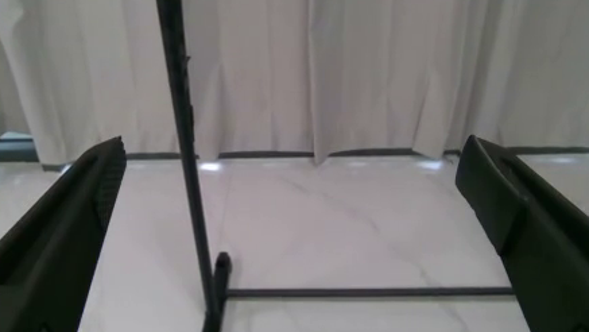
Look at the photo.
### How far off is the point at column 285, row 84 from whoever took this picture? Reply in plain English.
In camera coordinates, the point at column 285, row 84 has a depth of 150.9 cm.

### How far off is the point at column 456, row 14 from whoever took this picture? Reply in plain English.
In camera coordinates, the point at column 456, row 14 has a depth of 140.7 cm.

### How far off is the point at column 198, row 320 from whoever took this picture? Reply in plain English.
In camera coordinates, the point at column 198, row 320 has a depth of 96.5 cm.

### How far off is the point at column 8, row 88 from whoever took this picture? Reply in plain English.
In camera coordinates, the point at column 8, row 88 has a depth of 142.2 cm.

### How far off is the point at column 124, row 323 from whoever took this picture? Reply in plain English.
In camera coordinates, the point at column 124, row 323 has a depth of 94.9 cm.

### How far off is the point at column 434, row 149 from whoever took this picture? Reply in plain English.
In camera coordinates, the point at column 434, row 149 has a depth of 157.3 cm.

